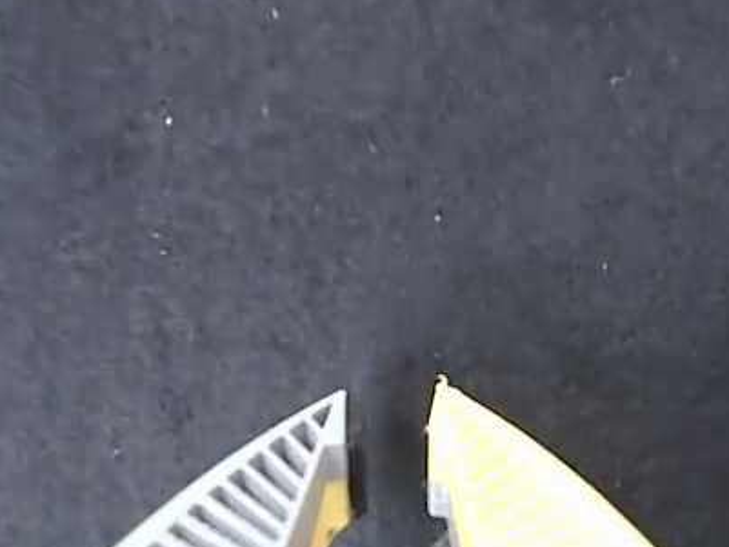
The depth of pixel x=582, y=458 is 12.1 cm.
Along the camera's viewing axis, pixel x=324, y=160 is 12.5 cm out.
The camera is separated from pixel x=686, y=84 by 11.5 cm.
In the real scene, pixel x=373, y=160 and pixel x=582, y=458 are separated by 5.4 cm, point to point.
